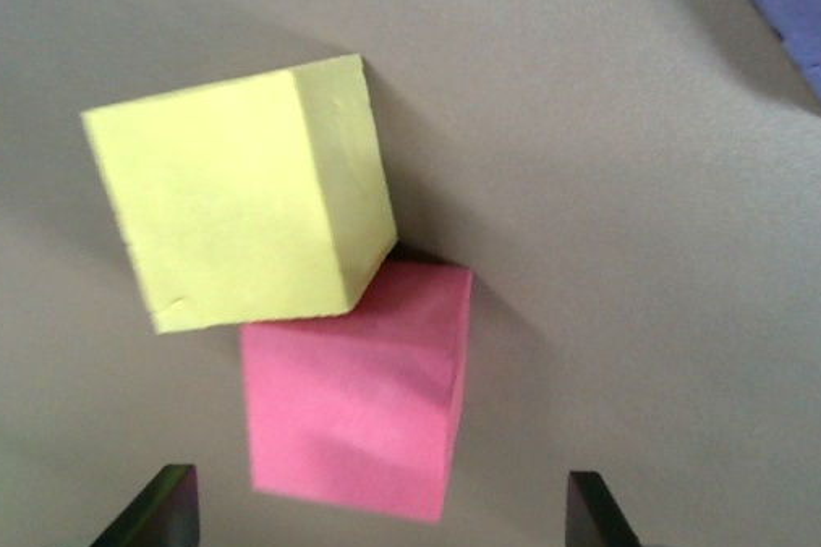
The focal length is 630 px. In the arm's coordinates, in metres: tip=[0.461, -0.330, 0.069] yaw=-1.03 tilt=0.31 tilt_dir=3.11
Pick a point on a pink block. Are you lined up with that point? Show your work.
Pink block: at (350, 395)
Spot straight below the gripper: (395, 467)
Error right in the image ≈ -0.011 m
Error up in the image ≈ 0.023 m
Image right, in the arm's axes = (cos(yaw), sin(yaw)) = (cos(-1.03), sin(-1.03)) = (0.515, -0.857)
Image up, in the arm's axes = (-sin(yaw), cos(yaw)) = (0.857, 0.515)
Move = error right × image right + error up × image up = -0.011 × (0.515, -0.857) + 0.023 × (0.857, 0.515) = (0.014, 0.021) m
Target = tip + move = (0.461, -0.330) + (0.014, 0.021) = (0.475, -0.309) m
Distance to move = √(0.014² + 0.021²) = 0.025 m
Lined up (within 0.02 m)? 0.025 ≥ 0.02, so no
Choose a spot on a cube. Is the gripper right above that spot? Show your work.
Cube: at (246, 182)
Spot straight below the gripper: (395, 467)
Error right in the image ≈ -0.034 m
Error up in the image ≈ 0.081 m
Image right, in the arm's axes = (cos(yaw), sin(yaw)) = (cos(-1.03), sin(-1.03)) = (0.515, -0.857)
Image up, in the arm's axes = (-sin(yaw), cos(yaw)) = (0.857, 0.515)
Move = error right × image right + error up × image up = -0.034 × (0.515, -0.857) + 0.081 × (0.857, 0.515) = (0.052, 0.071) m
Target = tip + move = (0.461, -0.330) + (0.052, 0.071) = (0.513, -0.259) m
Distance to move = √(0.052² + 0.071²) = 0.088 m
Lined up (within 0.02 m)? 0.088 ≥ 0.02, so no
